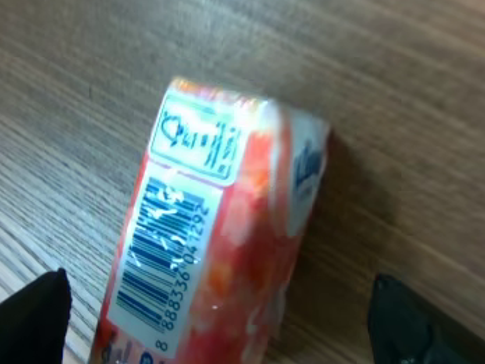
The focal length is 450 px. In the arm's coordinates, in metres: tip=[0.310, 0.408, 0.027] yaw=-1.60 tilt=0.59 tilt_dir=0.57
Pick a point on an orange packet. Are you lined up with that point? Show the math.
Orange packet: at (212, 207)
Going straight down, the gripper lands at: (218, 294)
Gap right in the picture ≈ 0.005 m
Gap up in the picture ≈ 0.021 m
Picture right, in the arm's axes = (cos(yaw), sin(yaw)) = (cos(-1.60), sin(-1.60)) = (-0.029, -1.000)
Picture up, in the arm's axes = (-sin(yaw), cos(yaw)) = (1.000, -0.029)
Move = gap right × picture right + gap up × picture up = 0.005 × (-0.029, -1.000) + 0.021 × (1.000, -0.029) = (0.021, -0.006) m
New position = tip + move = (0.310, 0.408) + (0.021, -0.006) = (0.331, 0.402) m
Length of the move = √(0.021² + (-0.006)²) = 0.022 m
Lined up (within 0.02 m)? 0.022 ≥ 0.02, so no
